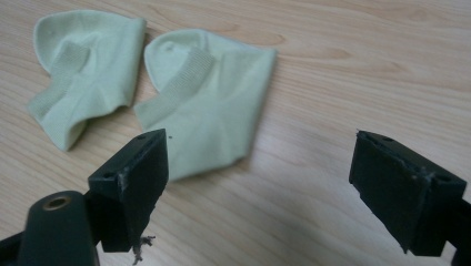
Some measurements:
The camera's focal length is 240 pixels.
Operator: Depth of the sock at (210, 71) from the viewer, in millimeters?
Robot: Roughly 183 mm from the viewpoint.
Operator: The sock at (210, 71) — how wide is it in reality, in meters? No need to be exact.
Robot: Close to 0.07 m.
